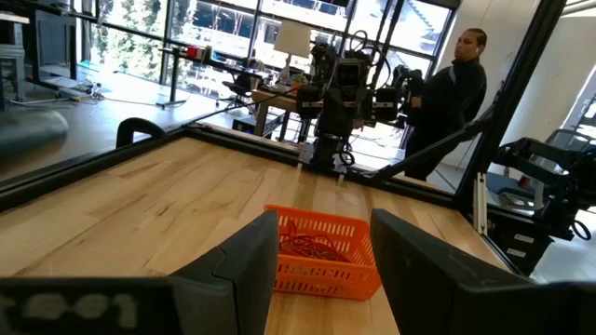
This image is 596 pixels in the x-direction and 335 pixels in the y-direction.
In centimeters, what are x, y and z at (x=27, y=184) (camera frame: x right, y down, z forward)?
(-35.3, 1.8, 38.6)

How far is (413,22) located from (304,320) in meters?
4.585

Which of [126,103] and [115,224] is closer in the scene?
[115,224]

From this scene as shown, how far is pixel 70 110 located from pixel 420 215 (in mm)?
3982

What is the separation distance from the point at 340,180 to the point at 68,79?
181.00 inches

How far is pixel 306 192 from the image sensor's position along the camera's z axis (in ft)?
2.088

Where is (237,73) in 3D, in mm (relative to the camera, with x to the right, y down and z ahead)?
(-665, -1040, 3230)

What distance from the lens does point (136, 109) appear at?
3914 millimetres

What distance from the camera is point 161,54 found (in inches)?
158.31

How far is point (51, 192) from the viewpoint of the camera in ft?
1.356

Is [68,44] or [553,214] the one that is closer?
[553,214]

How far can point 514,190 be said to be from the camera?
119.12 inches

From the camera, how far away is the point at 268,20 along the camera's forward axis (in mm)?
3712

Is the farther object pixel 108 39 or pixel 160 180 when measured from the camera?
pixel 108 39

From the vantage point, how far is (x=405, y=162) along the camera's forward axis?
2.546ft

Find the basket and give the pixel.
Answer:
[321,253]

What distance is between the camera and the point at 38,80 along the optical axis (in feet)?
11.602

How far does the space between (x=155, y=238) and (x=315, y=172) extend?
0.457 meters
